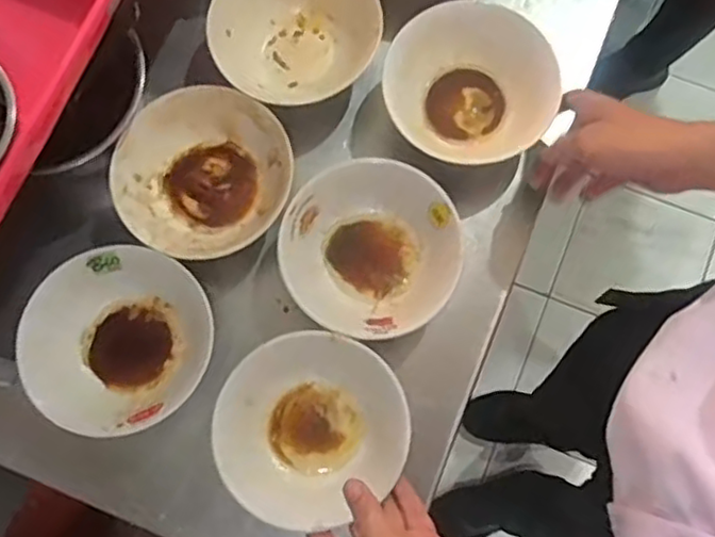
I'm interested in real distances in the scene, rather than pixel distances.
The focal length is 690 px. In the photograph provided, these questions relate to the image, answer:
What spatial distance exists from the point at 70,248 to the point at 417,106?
367 millimetres

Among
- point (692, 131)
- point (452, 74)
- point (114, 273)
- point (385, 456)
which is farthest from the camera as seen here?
point (452, 74)

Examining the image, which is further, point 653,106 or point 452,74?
point 653,106

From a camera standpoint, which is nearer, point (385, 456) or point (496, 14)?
point (385, 456)

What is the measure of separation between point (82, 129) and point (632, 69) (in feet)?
4.433

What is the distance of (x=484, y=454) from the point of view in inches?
57.01

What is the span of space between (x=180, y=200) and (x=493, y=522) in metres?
0.971

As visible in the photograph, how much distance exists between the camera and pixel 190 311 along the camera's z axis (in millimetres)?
611

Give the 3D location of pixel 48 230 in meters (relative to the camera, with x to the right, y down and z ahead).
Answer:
(-0.295, -0.036, 0.671)

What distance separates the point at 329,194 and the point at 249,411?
20.3cm

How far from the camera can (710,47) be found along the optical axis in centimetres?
156.4

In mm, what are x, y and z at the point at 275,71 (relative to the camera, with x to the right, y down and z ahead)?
(-80, -191, 683)

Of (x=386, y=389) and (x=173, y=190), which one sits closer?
(x=386, y=389)

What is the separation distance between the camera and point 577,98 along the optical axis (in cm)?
59.7

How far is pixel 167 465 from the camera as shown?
0.608m

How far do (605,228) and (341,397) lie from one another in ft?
3.737

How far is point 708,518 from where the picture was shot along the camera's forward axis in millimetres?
358

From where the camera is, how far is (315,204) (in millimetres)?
627

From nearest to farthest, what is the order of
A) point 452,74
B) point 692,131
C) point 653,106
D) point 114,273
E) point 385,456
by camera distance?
point 692,131 < point 385,456 < point 114,273 < point 452,74 < point 653,106

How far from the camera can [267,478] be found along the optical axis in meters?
0.565

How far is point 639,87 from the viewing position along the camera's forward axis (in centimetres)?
165.3

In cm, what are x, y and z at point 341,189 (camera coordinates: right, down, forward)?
(-1.5, -7.1, 62.7)

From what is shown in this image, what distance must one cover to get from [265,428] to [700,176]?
401 millimetres
